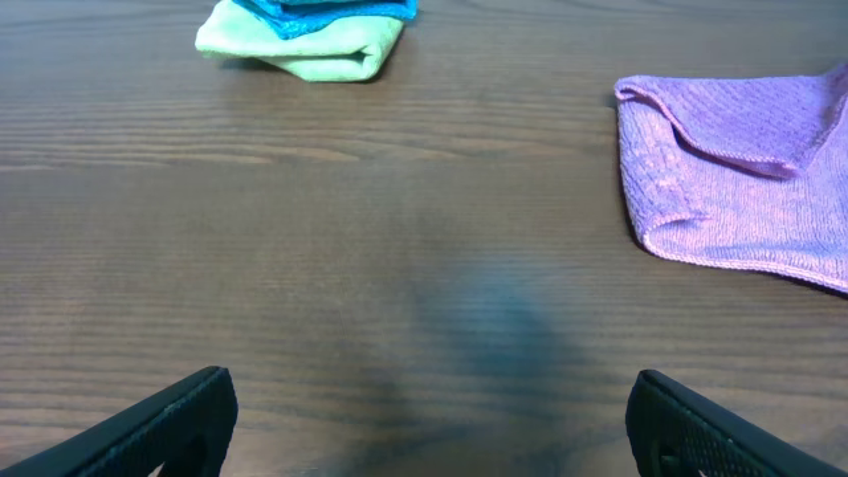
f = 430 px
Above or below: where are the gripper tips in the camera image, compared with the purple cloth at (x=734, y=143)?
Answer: Below
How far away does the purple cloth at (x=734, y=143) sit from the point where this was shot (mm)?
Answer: 309 mm
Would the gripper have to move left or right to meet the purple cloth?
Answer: Right
